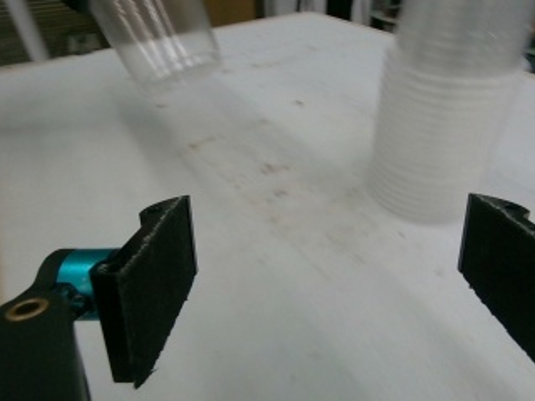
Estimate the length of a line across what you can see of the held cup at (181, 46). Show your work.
Real span ≈ 5.5 cm
Opposite edges: (114, 46), (218, 46)
Apparent span = 218 - 114 = 104 px
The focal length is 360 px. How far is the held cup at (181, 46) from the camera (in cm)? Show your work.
Depth = focal length * real span / apparent span = 360 * 5.5 / 104 = 19.0 cm
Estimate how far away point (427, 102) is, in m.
0.177
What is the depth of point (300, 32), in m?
0.549
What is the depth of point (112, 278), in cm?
6.3
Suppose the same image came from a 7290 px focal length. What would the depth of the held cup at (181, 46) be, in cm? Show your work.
Depth = focal length * real span / apparent span = 7290 * 5.5 / 104 = 385.5 cm
